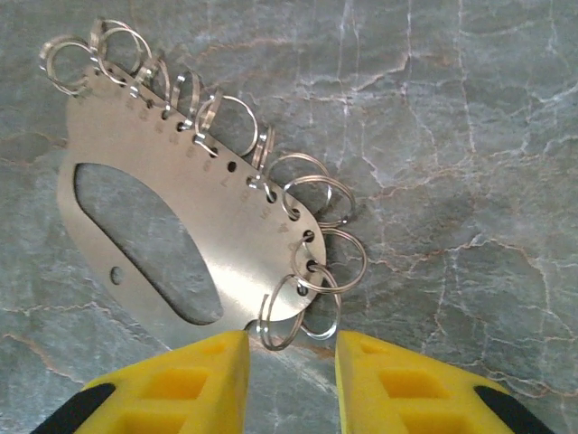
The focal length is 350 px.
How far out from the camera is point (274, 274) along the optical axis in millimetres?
121

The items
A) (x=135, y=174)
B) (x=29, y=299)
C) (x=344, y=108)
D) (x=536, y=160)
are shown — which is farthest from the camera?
(x=29, y=299)

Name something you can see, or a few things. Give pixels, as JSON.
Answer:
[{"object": "keyring", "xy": [212, 203]}]

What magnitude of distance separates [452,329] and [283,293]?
0.053m

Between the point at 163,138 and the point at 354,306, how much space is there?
0.330 feet

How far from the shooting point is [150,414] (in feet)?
0.190

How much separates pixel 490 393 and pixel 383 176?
0.065 meters

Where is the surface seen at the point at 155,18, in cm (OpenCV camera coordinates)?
(-5.9, -8.4, 15.1)

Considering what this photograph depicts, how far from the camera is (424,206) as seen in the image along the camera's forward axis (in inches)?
4.11

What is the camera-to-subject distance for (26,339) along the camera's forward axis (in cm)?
17.4

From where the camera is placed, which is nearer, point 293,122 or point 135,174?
point 293,122

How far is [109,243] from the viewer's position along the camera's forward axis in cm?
15.5

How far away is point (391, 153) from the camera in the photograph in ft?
0.358

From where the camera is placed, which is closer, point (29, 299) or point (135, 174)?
point (135, 174)

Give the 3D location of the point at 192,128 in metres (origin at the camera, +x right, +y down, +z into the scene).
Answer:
(-0.040, -0.034, 0.140)

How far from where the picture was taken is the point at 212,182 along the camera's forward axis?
13.4cm

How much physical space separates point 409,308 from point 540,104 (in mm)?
67

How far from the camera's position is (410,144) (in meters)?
0.107
